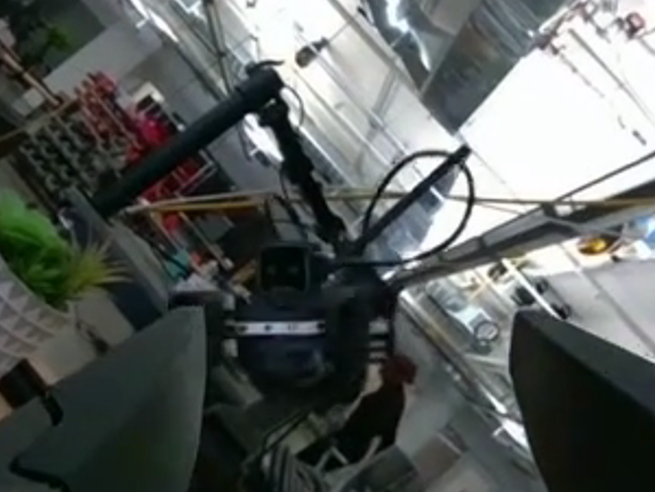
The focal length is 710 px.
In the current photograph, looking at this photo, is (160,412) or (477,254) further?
(477,254)

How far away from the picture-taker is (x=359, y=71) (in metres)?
5.39

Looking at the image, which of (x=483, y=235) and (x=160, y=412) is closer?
(x=160, y=412)

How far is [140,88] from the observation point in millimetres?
5130

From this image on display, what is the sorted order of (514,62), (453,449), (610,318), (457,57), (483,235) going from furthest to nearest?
(610,318)
(453,449)
(483,235)
(457,57)
(514,62)

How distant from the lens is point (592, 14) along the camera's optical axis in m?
3.42

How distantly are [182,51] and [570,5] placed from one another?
3126 mm

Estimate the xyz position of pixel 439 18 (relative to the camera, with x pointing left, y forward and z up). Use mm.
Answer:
(-695, 4368, 1414)

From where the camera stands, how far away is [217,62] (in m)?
5.32

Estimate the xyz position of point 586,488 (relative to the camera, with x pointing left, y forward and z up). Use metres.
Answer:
(-0.031, 0.087, -0.029)

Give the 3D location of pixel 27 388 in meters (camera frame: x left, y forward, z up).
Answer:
(0.336, 0.781, -0.159)

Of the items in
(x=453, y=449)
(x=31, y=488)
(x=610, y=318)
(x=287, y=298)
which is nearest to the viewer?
(x=31, y=488)

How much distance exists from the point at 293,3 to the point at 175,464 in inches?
215.77

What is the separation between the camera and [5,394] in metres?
0.76

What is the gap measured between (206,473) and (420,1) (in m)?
4.10

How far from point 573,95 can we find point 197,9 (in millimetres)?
2941

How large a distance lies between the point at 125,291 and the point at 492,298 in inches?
176.44

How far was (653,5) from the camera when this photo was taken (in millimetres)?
3126

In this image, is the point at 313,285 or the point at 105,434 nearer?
the point at 105,434

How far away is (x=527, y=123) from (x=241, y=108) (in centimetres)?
347.1

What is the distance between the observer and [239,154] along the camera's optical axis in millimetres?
4521

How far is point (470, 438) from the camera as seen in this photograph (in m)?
4.83

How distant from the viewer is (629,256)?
14.790ft
